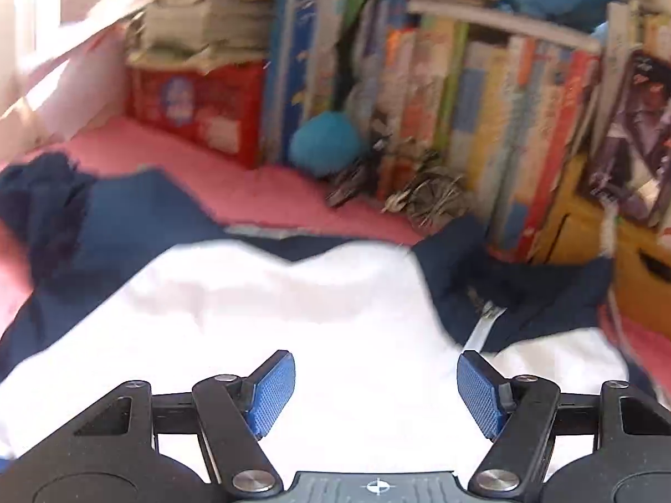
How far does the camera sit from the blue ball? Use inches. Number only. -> 17
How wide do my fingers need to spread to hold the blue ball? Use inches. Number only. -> 3
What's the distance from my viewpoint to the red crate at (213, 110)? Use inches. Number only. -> 20
